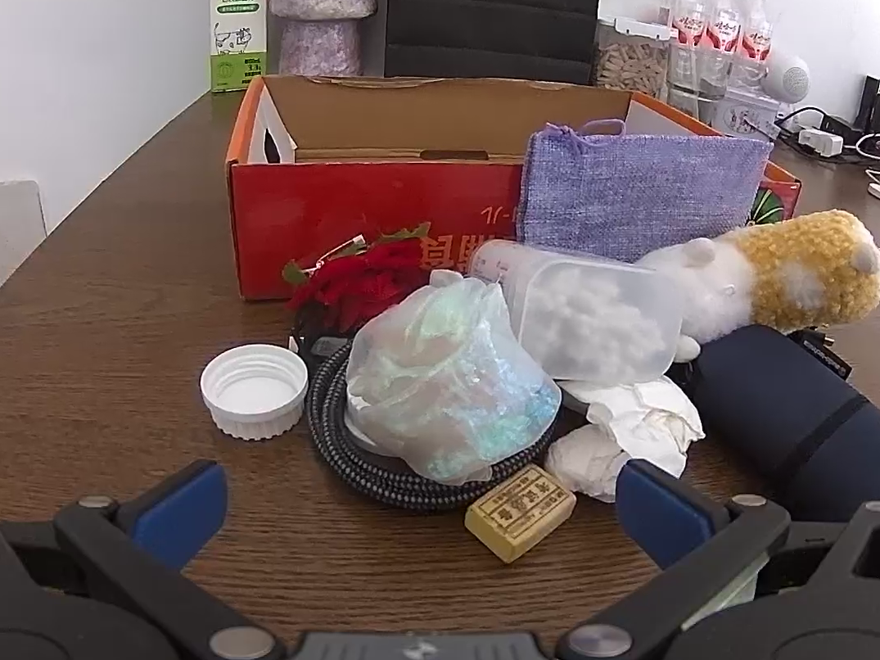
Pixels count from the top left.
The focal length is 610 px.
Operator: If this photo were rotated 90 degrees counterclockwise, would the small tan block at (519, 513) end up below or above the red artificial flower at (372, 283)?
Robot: above
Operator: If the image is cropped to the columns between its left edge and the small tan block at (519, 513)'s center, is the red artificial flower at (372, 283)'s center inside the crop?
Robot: yes
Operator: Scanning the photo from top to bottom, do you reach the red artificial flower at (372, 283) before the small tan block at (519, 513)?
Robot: yes
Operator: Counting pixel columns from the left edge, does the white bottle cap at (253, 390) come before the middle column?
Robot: yes
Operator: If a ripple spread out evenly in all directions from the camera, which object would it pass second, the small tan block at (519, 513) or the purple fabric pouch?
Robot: the purple fabric pouch
